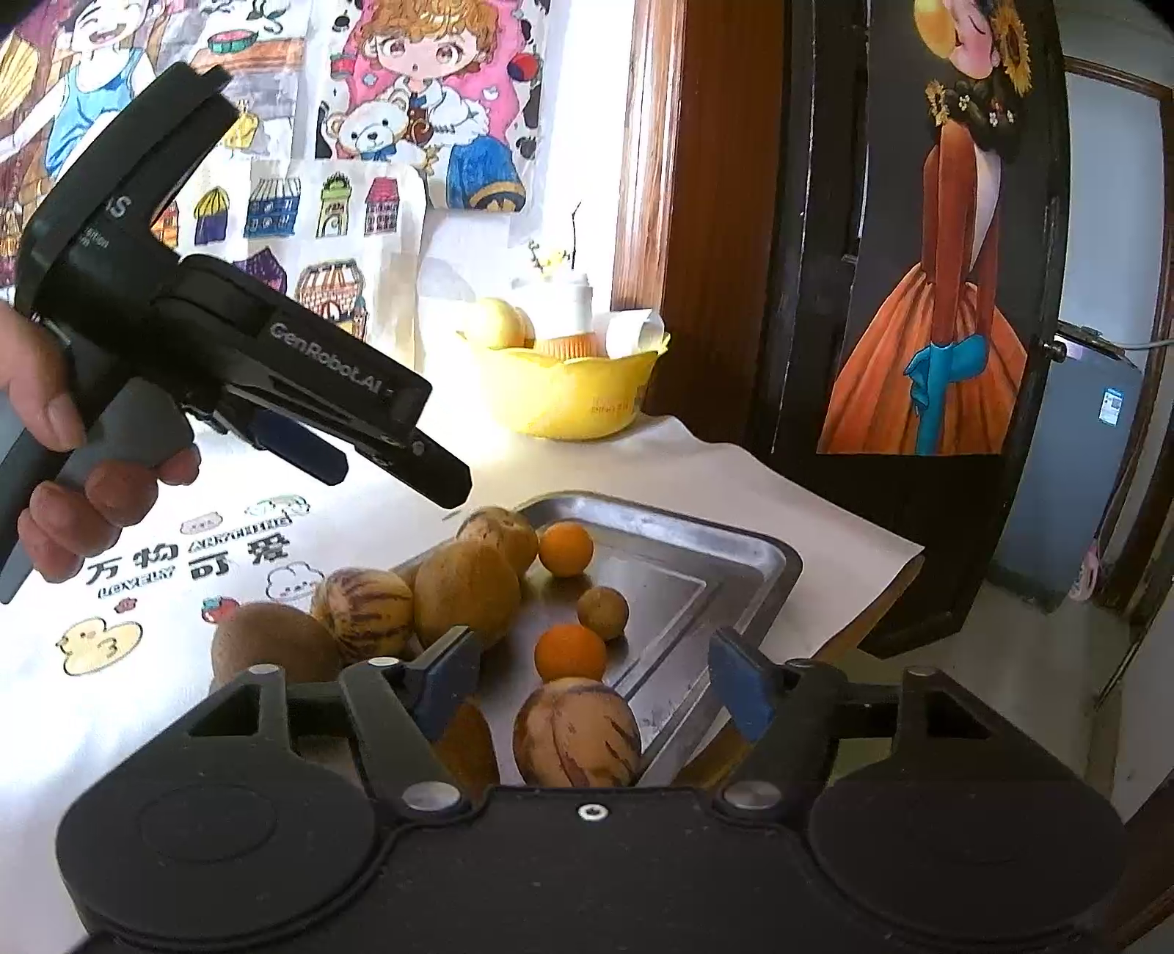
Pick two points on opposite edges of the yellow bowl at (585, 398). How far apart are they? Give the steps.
Physical size ≈ 15.6 cm
Edge pixels: (484, 393), (646, 387)
Apparent size = √((646 - 484)² + (393 - 387)²) = 162 px
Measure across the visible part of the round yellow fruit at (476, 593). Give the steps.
Physical size ≈ 5.1 cm
Edge pixels: (414, 593), (520, 594)
Apparent size = √((520 - 414)² + (594 - 593)²) = 106 px
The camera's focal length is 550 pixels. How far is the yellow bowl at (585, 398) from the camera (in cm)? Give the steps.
Distance = focal length × physical size / apparent size = 550 × 15.6 / 162 = 53.0 cm
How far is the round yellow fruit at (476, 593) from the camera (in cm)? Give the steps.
Distance = focal length × physical size / apparent size = 550 × 5.1 / 106 = 26.5 cm
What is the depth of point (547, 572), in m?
0.333
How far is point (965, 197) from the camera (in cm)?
67.3
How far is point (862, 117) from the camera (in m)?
0.578
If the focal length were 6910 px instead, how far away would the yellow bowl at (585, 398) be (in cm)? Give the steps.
Distance = focal length × physical size / apparent size = 6910 × 15.6 / 162 = 665.4 cm
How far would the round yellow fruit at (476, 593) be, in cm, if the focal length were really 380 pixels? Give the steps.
Distance = focal length × physical size / apparent size = 380 × 5.1 / 106 = 18.3 cm
